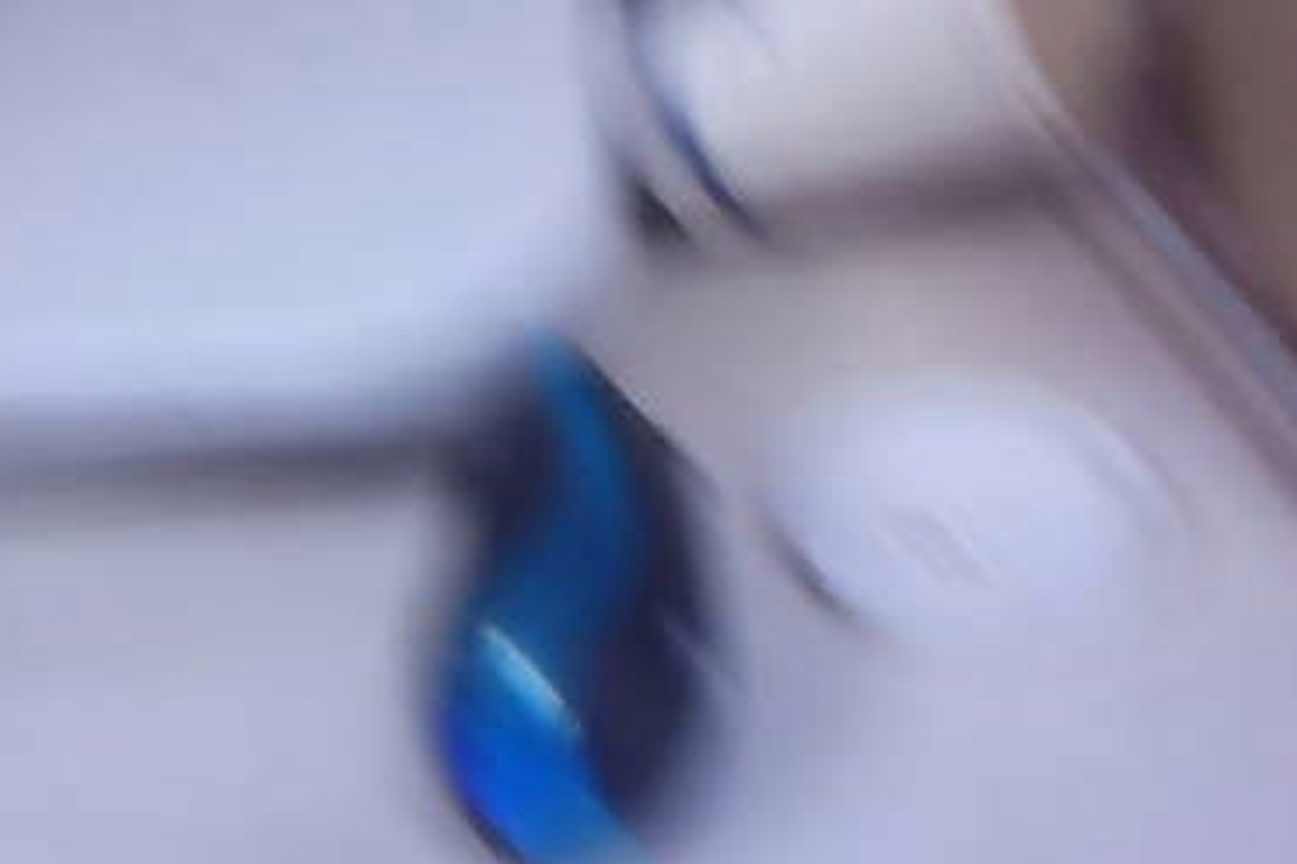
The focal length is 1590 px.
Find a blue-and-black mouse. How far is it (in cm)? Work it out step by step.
Pixel: (575, 641)
Opposite edges: (456, 598), (702, 625)
Apparent size = sqrt((702 - 456)**2 + (625 - 598)**2) = 247 px
Actual size ~ 4.0 cm
Depth = focal length * actual size / apparent size = 1590 * 4.0 / 247 = 25.7 cm
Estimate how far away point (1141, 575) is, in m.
0.295
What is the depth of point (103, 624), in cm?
33.7
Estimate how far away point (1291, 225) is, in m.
0.334
